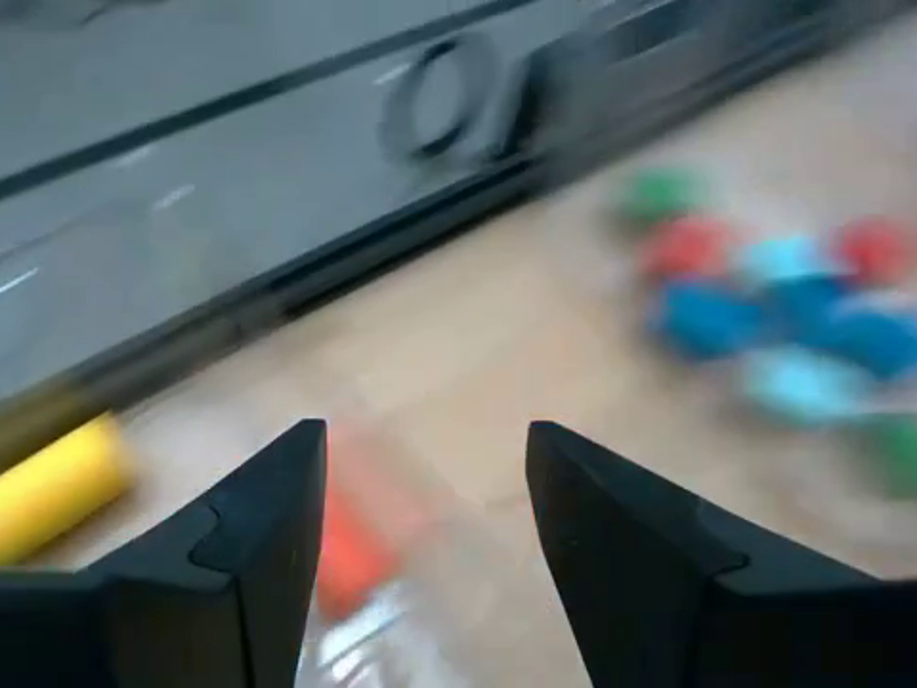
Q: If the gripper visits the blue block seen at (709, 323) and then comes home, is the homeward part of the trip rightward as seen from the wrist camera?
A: No
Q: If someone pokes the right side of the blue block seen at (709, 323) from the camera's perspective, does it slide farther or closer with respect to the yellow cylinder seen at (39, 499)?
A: Closer
